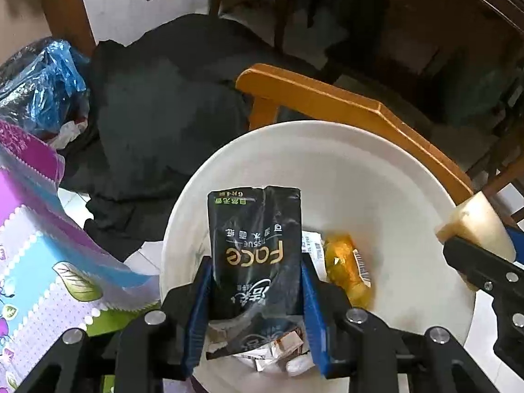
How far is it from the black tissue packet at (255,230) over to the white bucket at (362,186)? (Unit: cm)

~19.4 cm

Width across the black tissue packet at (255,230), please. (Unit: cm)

~3.3 cm

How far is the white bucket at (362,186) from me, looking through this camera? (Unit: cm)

~27.3 cm

